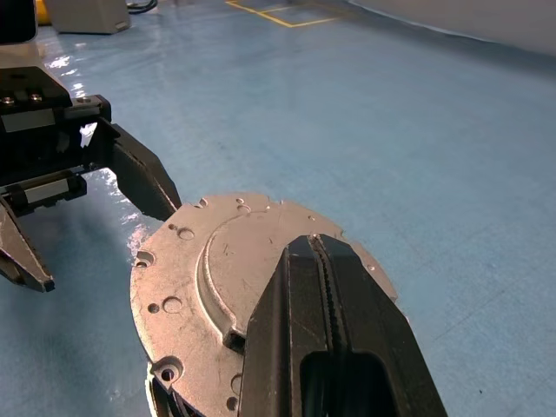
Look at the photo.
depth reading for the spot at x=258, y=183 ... 25.0 centimeters
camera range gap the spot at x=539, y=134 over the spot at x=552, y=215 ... 7.9 centimeters
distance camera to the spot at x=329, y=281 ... 7.3 centimeters
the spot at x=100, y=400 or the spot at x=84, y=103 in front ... The spot at x=100, y=400
